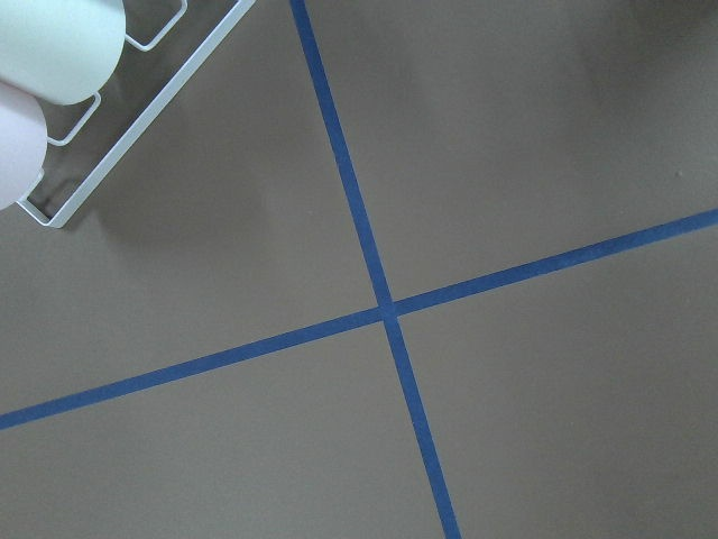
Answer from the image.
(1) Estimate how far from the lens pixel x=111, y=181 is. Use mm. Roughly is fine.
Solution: Approx. 366 millimeters.
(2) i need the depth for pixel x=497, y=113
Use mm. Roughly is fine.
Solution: Approx. 346 millimeters.
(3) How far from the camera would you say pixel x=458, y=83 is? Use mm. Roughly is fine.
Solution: Approx. 349 millimeters.
